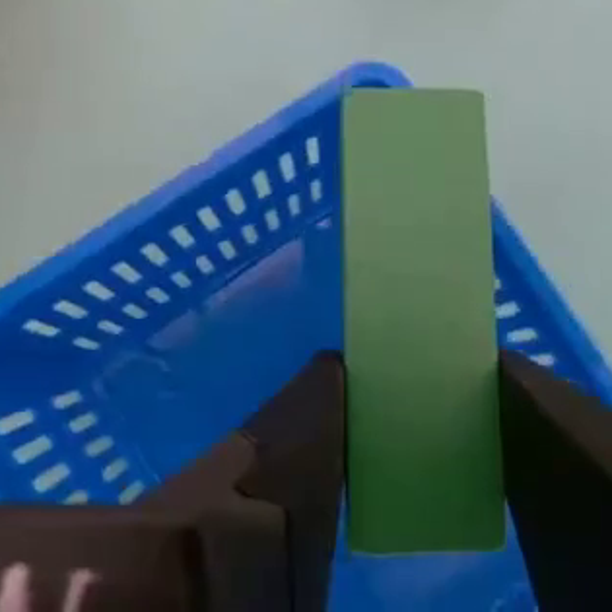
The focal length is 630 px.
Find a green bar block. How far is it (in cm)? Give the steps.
Location: (418, 251)
Edge pixels: (417, 90), (427, 551)
Apparent size = sqrt((427 - 417)**2 + (551 - 90)**2) = 461 px
Actual size ~ 7.2 cm
Depth = focal length * actual size / apparent size = 630 * 7.2 / 461 = 9.8 cm
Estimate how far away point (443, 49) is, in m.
0.189
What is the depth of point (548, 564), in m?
0.079
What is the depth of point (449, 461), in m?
0.094
